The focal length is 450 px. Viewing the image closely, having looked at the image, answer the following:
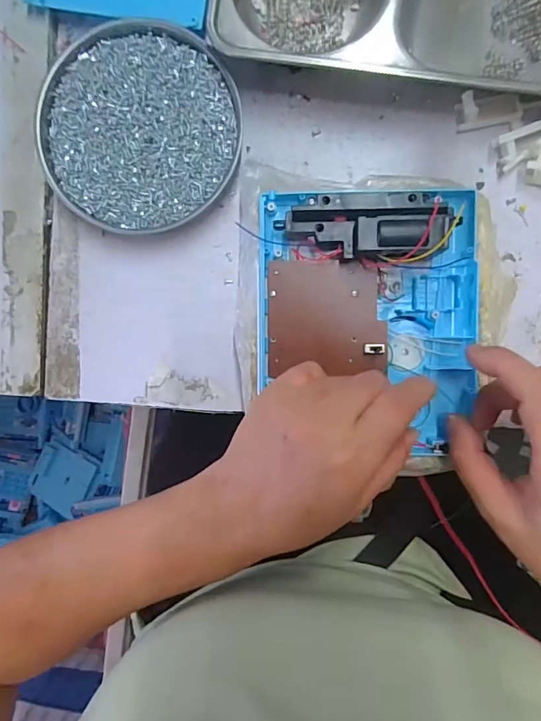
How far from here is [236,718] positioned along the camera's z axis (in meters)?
0.186

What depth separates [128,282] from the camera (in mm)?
330

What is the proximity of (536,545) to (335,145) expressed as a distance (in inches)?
10.84

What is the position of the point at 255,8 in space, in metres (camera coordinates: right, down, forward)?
(-0.010, -0.239, 0.306)

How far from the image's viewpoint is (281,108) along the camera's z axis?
1.038 feet

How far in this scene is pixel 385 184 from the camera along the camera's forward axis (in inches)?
11.22

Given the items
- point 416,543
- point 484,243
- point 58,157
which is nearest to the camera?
point 484,243

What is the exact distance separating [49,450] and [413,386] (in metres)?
0.927

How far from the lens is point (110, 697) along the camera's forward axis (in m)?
0.214

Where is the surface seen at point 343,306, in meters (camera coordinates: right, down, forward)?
(0.046, -0.034, 0.283)

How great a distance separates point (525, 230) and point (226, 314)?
216mm

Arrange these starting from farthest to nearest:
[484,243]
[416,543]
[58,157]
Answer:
1. [416,543]
2. [58,157]
3. [484,243]

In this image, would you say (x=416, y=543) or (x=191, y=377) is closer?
(x=191, y=377)

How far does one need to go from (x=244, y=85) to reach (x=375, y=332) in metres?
0.194

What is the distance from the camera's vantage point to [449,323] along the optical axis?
11.11 inches

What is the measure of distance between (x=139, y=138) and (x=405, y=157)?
7.29 inches

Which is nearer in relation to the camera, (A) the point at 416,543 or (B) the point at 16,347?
(B) the point at 16,347

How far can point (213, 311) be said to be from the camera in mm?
326

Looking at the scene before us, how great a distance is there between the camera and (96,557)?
0.815 feet

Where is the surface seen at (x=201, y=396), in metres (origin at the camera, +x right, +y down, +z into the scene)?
(-0.050, 0.026, 0.330)

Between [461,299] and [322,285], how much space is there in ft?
0.284

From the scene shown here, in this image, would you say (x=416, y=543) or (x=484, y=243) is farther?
(x=416, y=543)

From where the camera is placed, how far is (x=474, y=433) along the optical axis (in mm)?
256
